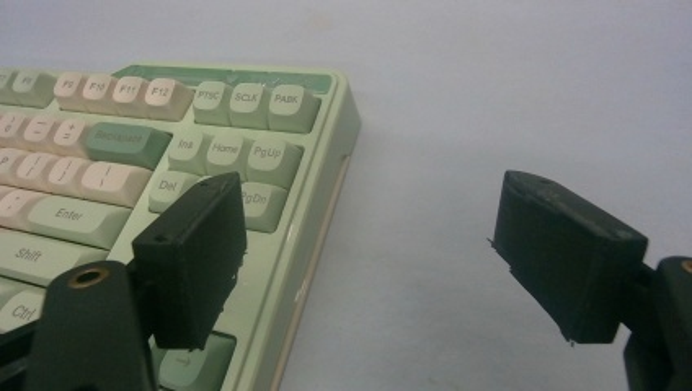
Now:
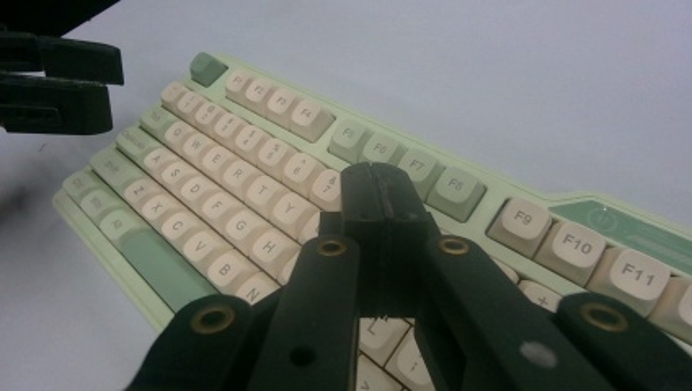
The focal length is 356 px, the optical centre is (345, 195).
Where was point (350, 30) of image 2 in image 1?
[23, 21]
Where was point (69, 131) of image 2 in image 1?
moved
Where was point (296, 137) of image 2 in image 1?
out of view
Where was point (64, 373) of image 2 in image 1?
out of view
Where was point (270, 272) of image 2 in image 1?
out of view
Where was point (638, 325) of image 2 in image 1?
on the gripper
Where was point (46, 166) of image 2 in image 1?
out of view
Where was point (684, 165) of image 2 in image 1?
[246, 43]
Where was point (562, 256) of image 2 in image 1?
[88, 97]
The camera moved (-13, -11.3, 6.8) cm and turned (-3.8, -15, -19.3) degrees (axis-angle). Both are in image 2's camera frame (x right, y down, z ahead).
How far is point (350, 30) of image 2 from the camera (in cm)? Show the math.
Same point in image 1: (23, 21)
Lens distortion: small
Corrected for the turn = (23, 21) rotated by (3.8, 15, 19.3) degrees = (218, -52)
Shift in x = 218 − 350 = -132 px
Pixels from centre = 218 − 345 = -127 px
Depth = (focal length × move right − pixels from centre × move ahead) ÷ shift = (356 × (-13) − (-127) × 6.8) ÷ (-132) = (-4628 − (-863.6)) ÷ (-132) = -3764.4 ÷ (-132) = 28.5 cm
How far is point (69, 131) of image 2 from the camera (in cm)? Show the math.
Same point in image 1: it moved, so can't triangulate
Depth by eye ≈ 16.7 cm
